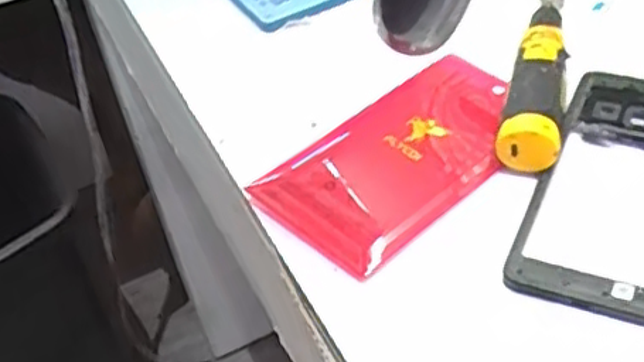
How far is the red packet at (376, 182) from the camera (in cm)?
45.8
